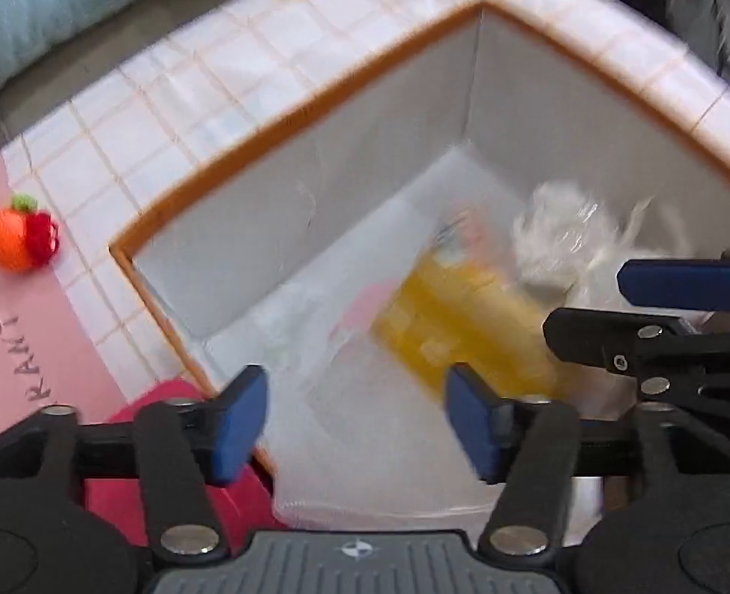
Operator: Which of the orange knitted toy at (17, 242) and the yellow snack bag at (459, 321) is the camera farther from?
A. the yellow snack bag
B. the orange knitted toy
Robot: B. the orange knitted toy
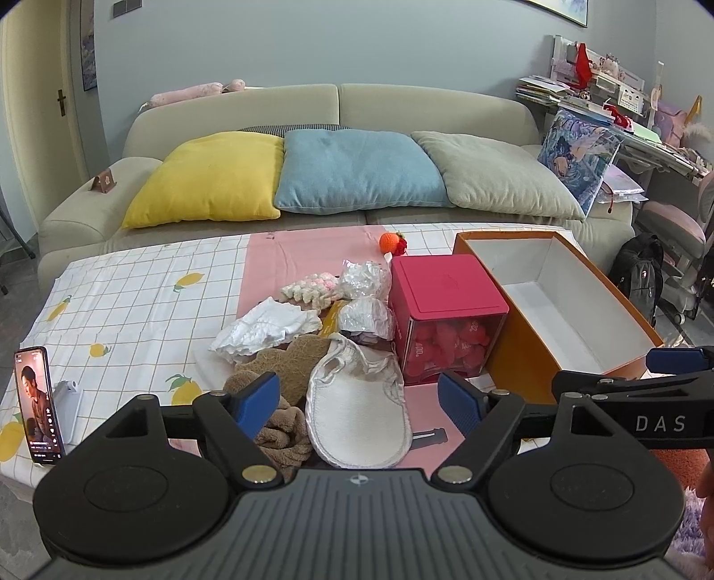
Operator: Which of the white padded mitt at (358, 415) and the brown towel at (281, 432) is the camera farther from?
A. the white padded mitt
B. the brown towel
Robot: A. the white padded mitt
